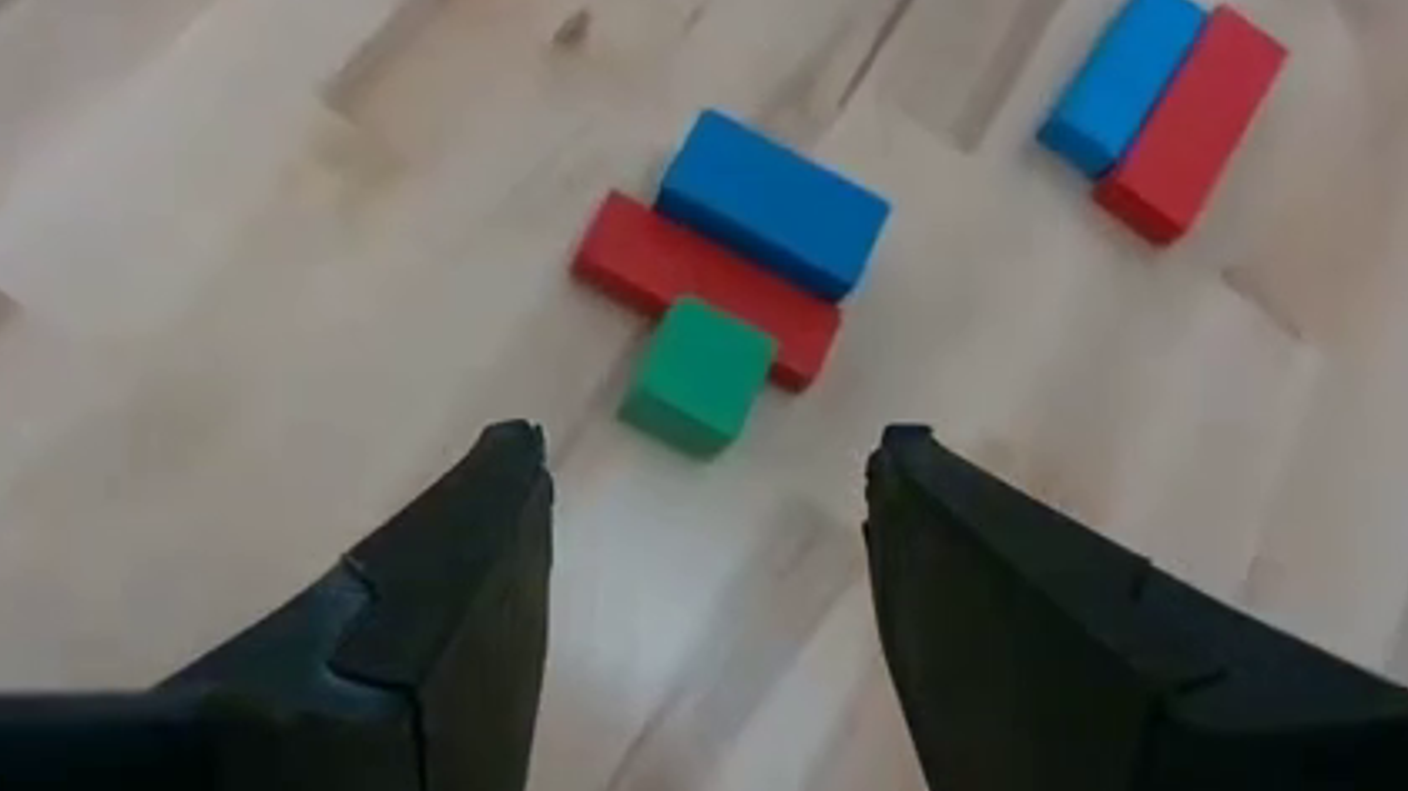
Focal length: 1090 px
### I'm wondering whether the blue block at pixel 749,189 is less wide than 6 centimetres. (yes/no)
yes

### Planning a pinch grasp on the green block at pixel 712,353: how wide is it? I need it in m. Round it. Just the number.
0.03

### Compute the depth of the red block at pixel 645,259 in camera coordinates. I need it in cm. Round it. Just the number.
30

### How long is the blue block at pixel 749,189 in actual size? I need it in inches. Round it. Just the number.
2

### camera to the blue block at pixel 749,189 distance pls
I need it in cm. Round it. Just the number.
30

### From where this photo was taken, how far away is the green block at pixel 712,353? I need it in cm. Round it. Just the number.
28

